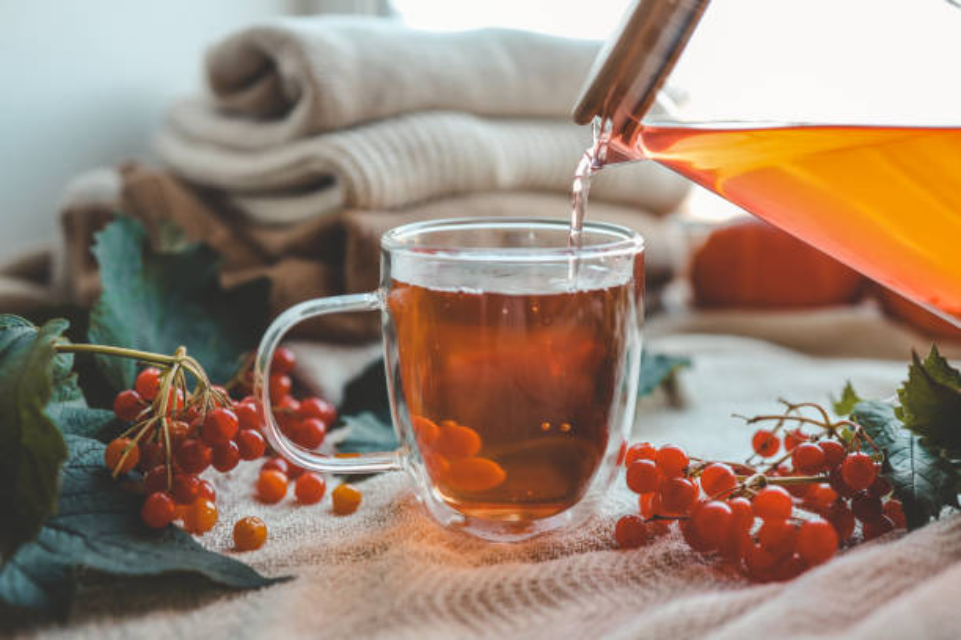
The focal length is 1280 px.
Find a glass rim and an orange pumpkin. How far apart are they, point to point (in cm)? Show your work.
Glass rim: at (509, 254), depth: about 40.4 cm
Orange pumpkin: at (768, 270), depth: about 75.4 cm
Offset in the image plane: about 16.0 cm
Depth offset = 75.4 - 40.4 = 35.0 cm
Distance = sqrt(offset in the image plane^2 + depth offset^2) = sqrt(16.0^2 + 35.0^2) = 38.5 cm
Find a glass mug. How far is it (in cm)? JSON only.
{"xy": [496, 369], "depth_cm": 41.3}
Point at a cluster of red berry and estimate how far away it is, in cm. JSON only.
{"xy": [765, 498], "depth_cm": 40.6}
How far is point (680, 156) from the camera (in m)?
0.424
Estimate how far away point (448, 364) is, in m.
0.419
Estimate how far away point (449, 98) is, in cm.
64.5
